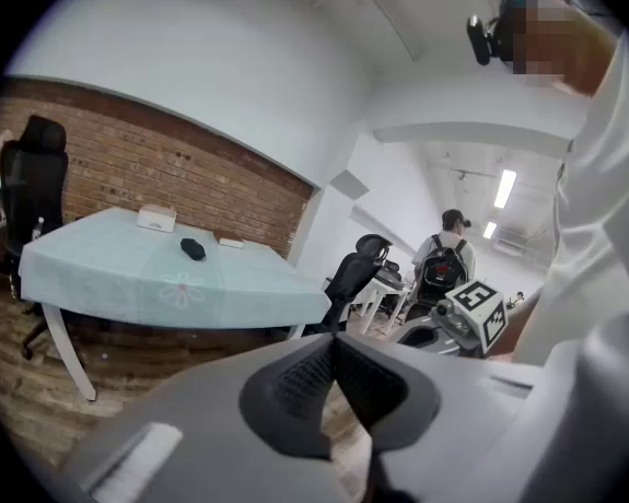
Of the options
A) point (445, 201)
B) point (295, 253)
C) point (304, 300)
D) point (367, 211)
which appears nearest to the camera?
point (304, 300)

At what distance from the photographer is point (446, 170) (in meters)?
2.351

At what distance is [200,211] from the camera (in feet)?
3.511

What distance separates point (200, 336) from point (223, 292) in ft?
2.873

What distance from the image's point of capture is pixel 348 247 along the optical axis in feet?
7.079

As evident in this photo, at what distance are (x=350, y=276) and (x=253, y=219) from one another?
2.966 feet

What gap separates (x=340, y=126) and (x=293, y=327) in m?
1.722

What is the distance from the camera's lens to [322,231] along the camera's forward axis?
1.531 m

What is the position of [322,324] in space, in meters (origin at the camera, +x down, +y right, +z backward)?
(0.495, 0.048, -1.061)

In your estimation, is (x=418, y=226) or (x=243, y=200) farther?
(x=418, y=226)

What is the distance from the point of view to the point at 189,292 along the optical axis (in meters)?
0.452

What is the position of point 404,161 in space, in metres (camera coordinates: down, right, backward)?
(-1.380, 1.332, -2.110)

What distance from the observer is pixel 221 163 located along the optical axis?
1.041 m

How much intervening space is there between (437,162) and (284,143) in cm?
280.3

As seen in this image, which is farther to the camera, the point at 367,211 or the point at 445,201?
the point at 445,201

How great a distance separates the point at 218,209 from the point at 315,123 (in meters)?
1.062

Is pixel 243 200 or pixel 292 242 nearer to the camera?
pixel 243 200

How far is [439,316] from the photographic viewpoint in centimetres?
20.9

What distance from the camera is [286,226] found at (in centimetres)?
152.4

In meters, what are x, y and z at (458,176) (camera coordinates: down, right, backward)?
(-1.435, 2.671, -2.291)

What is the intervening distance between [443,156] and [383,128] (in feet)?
6.207

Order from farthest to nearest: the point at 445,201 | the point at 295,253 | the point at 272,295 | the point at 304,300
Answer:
the point at 445,201, the point at 295,253, the point at 304,300, the point at 272,295

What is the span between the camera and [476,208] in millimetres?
2828
